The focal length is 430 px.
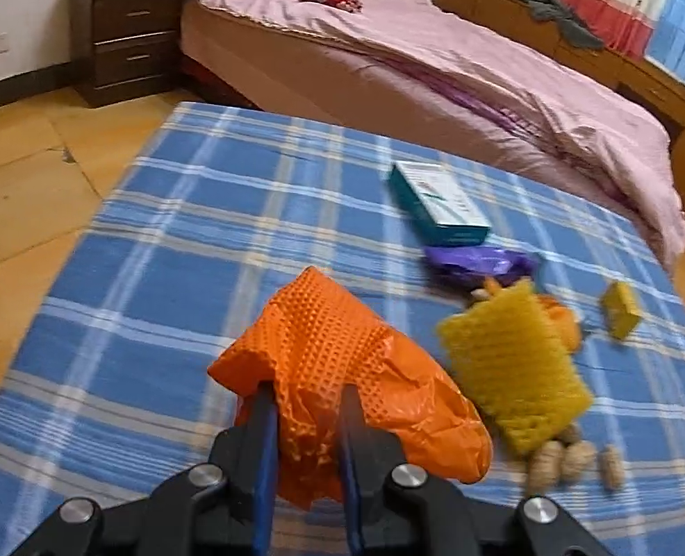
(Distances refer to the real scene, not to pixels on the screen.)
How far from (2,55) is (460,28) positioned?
2.09m

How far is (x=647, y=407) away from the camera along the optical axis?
0.787 ft

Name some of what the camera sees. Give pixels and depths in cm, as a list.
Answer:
- orange plastic bag [357, 376]: 12.5 cm

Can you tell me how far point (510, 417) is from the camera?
196 mm

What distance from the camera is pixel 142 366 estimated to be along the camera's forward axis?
18.0cm

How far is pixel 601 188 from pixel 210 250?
0.88m

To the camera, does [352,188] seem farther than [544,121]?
No

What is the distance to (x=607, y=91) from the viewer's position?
6.097ft

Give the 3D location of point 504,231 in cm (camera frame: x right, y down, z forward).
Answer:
(13.9, -4.0, 34.8)

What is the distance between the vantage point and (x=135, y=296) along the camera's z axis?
206 mm

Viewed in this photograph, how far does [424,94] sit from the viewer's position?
0.98 metres

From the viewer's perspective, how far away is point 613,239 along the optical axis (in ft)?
1.36

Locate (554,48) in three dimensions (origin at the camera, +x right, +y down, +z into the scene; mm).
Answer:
(1614, -1706, 2577)

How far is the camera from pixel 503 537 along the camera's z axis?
6.3cm

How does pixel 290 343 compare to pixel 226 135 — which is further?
pixel 226 135

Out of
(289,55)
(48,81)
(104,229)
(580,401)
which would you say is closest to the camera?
(580,401)

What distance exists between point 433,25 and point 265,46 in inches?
32.24

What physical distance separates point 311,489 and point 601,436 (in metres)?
0.20
